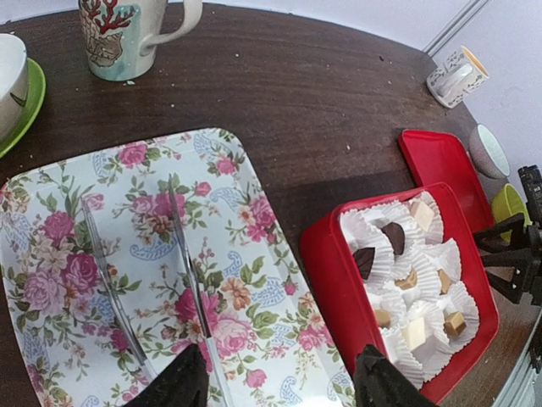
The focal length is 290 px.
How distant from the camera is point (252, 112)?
0.935 ft

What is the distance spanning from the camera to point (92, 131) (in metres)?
0.209

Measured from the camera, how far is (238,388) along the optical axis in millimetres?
175

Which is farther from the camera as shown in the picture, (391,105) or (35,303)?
(391,105)

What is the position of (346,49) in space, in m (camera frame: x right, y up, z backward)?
(0.120, 0.277, -0.430)

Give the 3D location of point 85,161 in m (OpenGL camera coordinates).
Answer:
(-0.148, 0.038, -0.185)

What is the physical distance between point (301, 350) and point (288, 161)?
0.569 ft

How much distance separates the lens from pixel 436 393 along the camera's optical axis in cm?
18.0

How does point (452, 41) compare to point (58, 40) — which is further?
point (452, 41)

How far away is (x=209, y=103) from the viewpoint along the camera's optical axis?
0.885 feet

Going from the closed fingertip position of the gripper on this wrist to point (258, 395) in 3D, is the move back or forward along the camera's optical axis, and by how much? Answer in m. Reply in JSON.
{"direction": "forward", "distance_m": 0.085}

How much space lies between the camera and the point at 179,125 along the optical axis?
0.246 meters

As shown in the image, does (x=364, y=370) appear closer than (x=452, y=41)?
Yes

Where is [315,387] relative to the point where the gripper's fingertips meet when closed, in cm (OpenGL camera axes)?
(2.9, -8.8, -10.2)

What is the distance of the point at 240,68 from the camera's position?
309 millimetres

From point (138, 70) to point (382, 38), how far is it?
0.535 m

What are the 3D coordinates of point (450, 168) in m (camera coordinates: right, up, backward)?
(0.285, 0.068, -0.404)

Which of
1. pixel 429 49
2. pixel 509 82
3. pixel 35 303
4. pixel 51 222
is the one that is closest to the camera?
pixel 35 303

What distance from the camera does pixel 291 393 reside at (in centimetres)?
18.6

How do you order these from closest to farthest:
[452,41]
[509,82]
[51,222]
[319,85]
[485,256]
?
[51,222] → [485,256] → [319,85] → [509,82] → [452,41]

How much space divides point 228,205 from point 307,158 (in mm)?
104

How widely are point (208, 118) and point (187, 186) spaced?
0.080m

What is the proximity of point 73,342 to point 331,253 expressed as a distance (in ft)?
0.644

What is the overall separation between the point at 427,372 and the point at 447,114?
1.627ft

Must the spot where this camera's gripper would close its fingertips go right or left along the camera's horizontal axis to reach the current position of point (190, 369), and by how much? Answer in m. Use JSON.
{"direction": "left", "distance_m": 0.029}

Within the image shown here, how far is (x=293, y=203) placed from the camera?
0.850ft

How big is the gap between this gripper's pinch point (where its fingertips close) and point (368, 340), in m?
0.117
